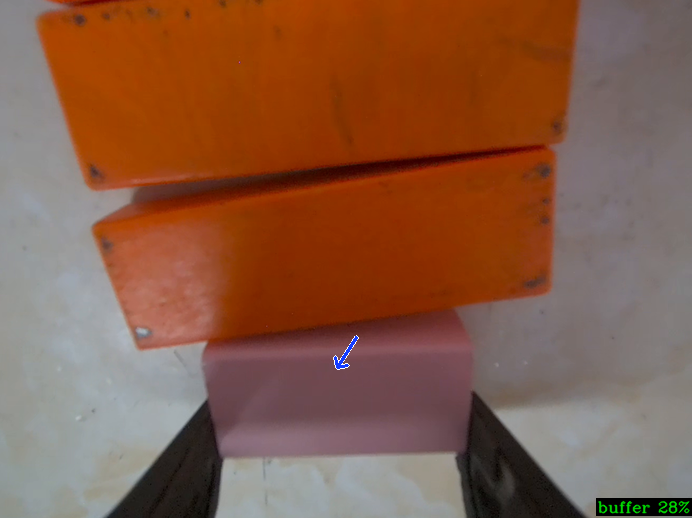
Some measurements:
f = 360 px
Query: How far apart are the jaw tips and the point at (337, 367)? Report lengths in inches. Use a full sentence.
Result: From the end effector fingertips to the point at (337, 367) it is 1.1 inches.
